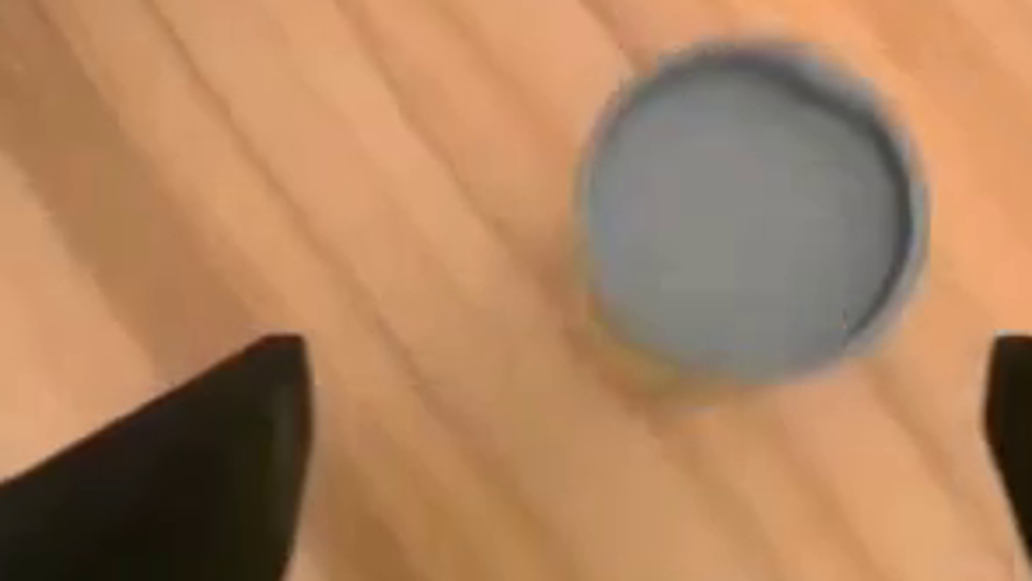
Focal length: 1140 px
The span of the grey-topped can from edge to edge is 6.5 centimeters.
